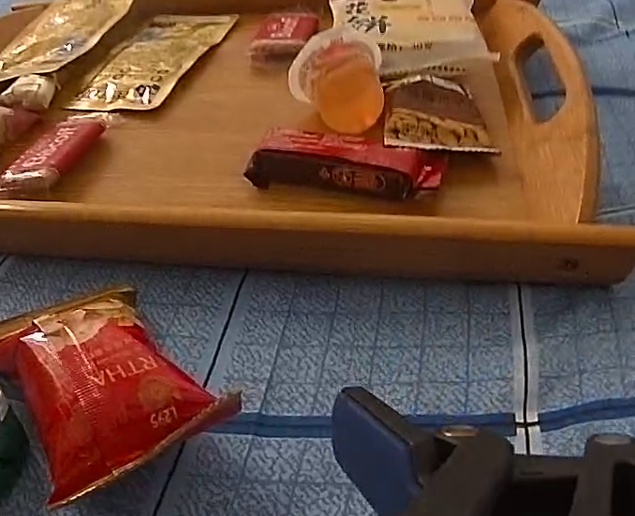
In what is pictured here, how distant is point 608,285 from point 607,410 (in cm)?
6.1

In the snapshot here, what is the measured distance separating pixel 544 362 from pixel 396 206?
0.307 feet

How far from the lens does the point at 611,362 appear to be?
23.5 centimetres

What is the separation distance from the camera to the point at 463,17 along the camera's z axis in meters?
0.372

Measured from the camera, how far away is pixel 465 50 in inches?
13.68

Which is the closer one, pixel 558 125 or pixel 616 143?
pixel 558 125

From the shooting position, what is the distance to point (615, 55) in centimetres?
39.8

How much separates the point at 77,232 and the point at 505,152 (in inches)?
7.70

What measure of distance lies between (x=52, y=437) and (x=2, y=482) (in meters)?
0.034

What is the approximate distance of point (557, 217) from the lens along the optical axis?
0.267 m

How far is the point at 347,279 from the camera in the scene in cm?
27.3

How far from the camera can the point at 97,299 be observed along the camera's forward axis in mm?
240

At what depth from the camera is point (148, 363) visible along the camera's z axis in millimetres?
203

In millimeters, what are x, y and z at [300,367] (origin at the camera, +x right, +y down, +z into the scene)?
(-5, 38, 240)

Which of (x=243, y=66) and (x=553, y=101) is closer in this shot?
(x=553, y=101)

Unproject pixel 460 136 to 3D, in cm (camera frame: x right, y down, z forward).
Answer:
(6.6, -5.4, 31.2)

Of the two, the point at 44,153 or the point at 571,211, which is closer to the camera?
the point at 571,211

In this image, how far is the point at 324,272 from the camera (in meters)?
0.275

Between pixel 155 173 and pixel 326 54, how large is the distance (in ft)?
0.324

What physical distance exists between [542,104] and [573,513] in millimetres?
303

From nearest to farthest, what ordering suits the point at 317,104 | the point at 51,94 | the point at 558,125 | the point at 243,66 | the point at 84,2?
the point at 558,125 → the point at 317,104 → the point at 51,94 → the point at 243,66 → the point at 84,2

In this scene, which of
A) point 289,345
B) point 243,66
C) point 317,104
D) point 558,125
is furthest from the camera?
point 243,66

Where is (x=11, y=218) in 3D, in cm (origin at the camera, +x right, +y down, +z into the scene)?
(-12.7, -1.6, 27.2)
